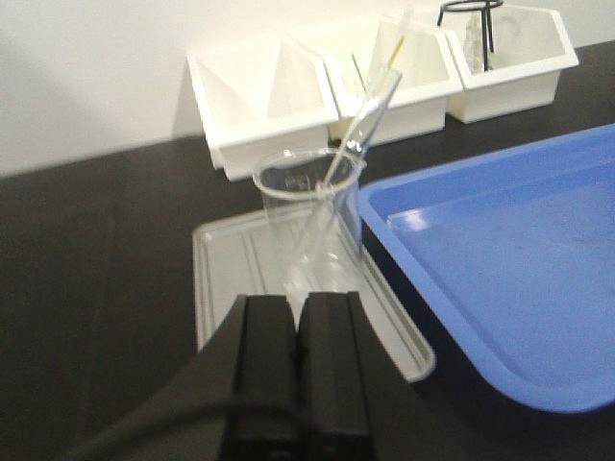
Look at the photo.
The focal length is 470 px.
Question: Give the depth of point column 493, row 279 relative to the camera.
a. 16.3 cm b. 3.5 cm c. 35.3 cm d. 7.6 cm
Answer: c

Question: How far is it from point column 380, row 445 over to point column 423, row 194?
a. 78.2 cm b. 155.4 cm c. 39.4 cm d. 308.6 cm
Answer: c

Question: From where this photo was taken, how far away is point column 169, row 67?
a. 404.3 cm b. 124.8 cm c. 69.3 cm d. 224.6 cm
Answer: c

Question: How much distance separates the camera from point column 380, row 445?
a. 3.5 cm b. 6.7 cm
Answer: b

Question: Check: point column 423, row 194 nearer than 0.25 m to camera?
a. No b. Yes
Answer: a

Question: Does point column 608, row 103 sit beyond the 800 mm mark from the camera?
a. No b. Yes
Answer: a

